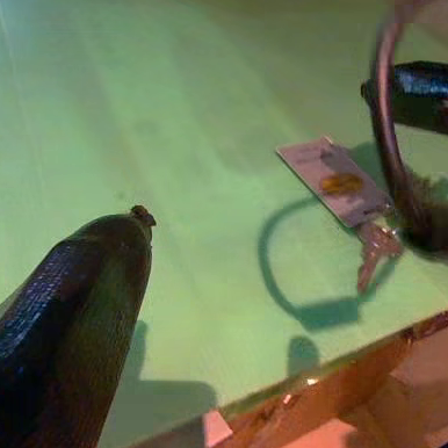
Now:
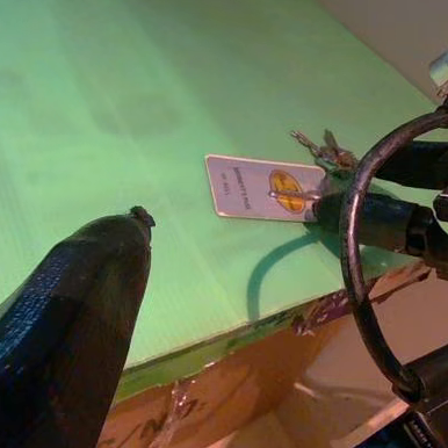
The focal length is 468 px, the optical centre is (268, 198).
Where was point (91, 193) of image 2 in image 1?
[228, 229]
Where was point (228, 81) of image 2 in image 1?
[327, 108]
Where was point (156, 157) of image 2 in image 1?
[275, 190]
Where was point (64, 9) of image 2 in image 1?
[178, 53]
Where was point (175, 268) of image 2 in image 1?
[305, 294]
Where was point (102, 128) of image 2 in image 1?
[228, 166]
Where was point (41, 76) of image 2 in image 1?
[171, 121]
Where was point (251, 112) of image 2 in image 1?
[352, 137]
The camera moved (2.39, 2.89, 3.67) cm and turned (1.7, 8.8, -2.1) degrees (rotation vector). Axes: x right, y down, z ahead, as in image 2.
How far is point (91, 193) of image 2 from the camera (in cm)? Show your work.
Same point in image 1: (228, 229)
Lens distortion: small
With the camera's turn undone = (228, 229) rotated by (-1.7, -8.8, 2.1) degrees = (152, 241)
Parallax in x = 152 - 91 = 61 px
Pixels from centre = 152 - 268 = -116 px
Depth = (focal length * move right - pixels from centre * move ahead) / parallax = (468 * 2.39 - (-116) * 3.67) / 61 = (1118.52 - (-425.72)) / 61 = 1544.24 / 61 = 25.3 cm
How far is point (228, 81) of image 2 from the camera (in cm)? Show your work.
Same point in image 1: (327, 108)
Lens distortion: small
With the camera's turn undone = (327, 108) rotated by (-1.7, -8.8, 2.1) degrees = (258, 124)
Parallax in y = 124 - 81 = 43 px
Pixels from centre = 124 - 198 = -74 px
Depth = (focal length * move down - pixels from centre * move ahead) / parallax = (468 * 2.89 - (-74) * 3.67) / 43 = (1352.52 - (-271.58)) / 43 = 1624.1 / 43 = 37.8 cm
